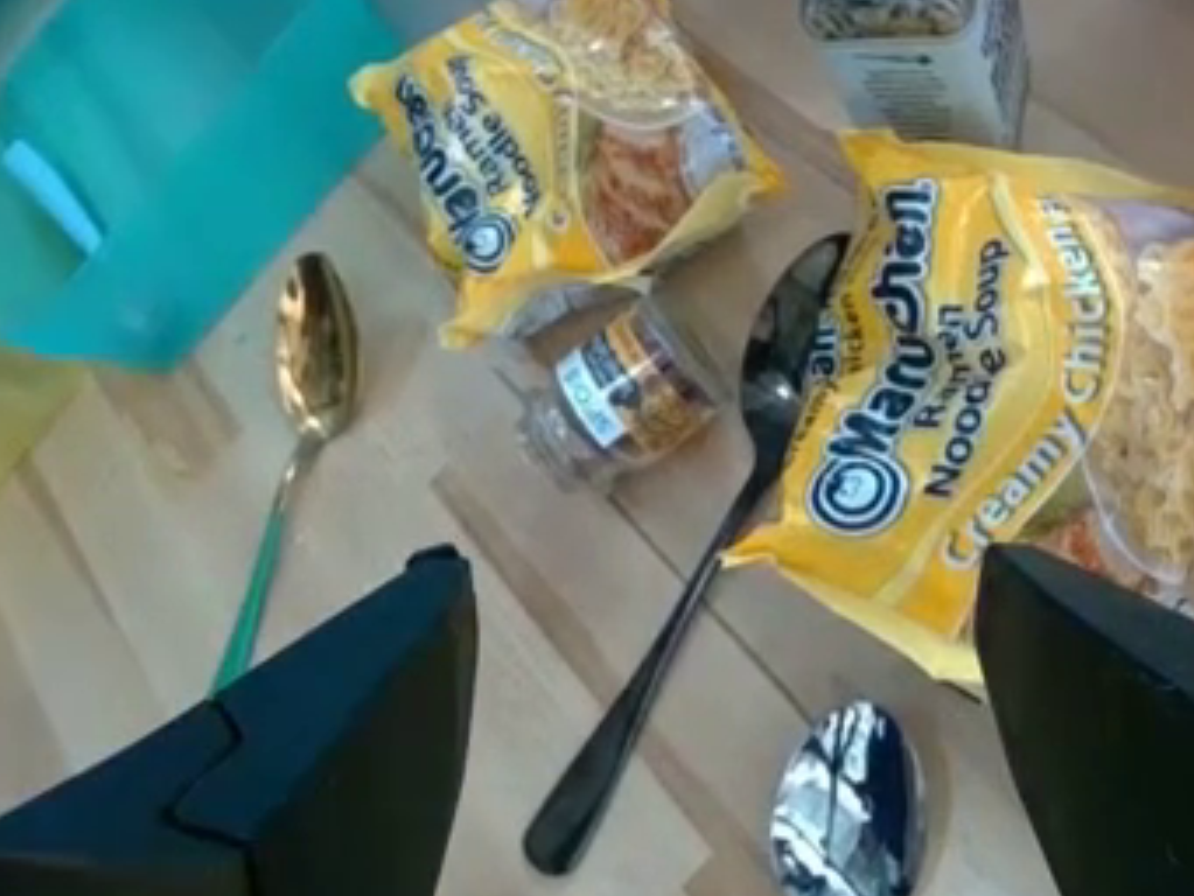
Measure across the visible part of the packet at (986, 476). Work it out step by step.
Real size ≈ 13.0 cm
Edge pixels: (932, 672), (1074, 163)
Apparent size = √((1074 - 932)² + (672 - 163)²) = 528 px
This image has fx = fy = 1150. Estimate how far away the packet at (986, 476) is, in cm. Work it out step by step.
Distance = focal length · real size / apparent size = 1150 · 13.0 / 528 = 28.3 cm
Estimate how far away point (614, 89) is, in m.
0.346
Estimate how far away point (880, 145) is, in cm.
29.1
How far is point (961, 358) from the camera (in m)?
0.265
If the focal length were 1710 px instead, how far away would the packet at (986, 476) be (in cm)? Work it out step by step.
Distance = focal length · real size / apparent size = 1710 · 13.0 / 528 = 42.1 cm
